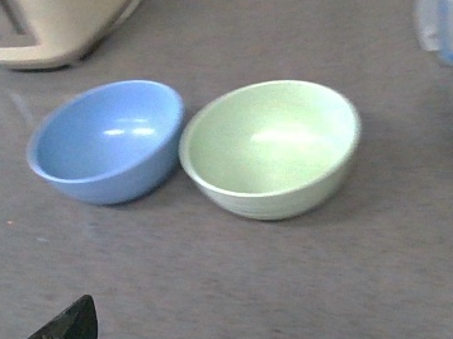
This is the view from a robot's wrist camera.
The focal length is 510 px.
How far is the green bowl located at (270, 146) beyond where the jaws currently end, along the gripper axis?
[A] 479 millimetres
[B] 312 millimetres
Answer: B
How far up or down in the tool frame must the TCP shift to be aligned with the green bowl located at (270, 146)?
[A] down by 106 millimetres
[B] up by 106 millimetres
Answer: A
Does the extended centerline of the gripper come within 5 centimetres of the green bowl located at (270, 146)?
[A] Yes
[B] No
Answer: B
